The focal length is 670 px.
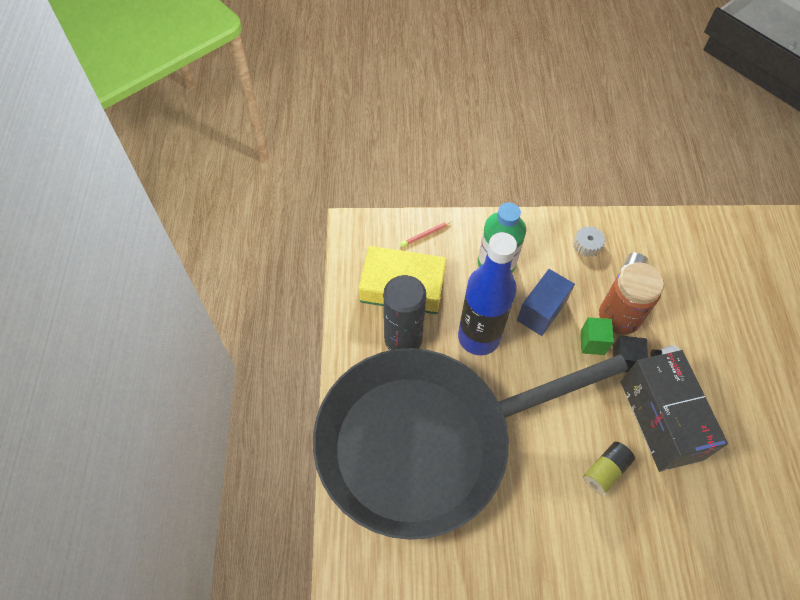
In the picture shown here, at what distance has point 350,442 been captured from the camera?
0.863 m

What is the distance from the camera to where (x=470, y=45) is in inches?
85.06

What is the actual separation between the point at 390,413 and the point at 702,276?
1.661 feet

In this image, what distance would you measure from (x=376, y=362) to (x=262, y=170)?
1.171 meters

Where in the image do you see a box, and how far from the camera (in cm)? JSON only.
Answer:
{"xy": [672, 411], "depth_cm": 81.4}

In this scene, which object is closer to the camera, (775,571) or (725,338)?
(775,571)

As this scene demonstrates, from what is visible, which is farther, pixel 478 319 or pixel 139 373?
pixel 139 373

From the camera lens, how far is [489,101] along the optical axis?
2.042 m

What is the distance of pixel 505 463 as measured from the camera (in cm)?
81.1

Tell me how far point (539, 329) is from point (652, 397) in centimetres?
17.6

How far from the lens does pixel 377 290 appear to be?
93.1 cm

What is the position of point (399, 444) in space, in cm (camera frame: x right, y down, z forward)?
(-0.1, 18.5, 86.3)

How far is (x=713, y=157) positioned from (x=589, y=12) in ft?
2.231

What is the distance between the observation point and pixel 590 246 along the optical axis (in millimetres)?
995

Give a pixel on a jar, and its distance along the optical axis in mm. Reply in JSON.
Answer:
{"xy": [632, 297], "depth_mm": 863}

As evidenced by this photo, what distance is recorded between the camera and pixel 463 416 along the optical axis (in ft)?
2.893

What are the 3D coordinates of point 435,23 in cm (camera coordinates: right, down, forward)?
(11.6, -90.6, 221.0)

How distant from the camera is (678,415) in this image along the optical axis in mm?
812

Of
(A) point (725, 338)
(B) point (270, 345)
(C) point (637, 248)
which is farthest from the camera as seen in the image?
(B) point (270, 345)
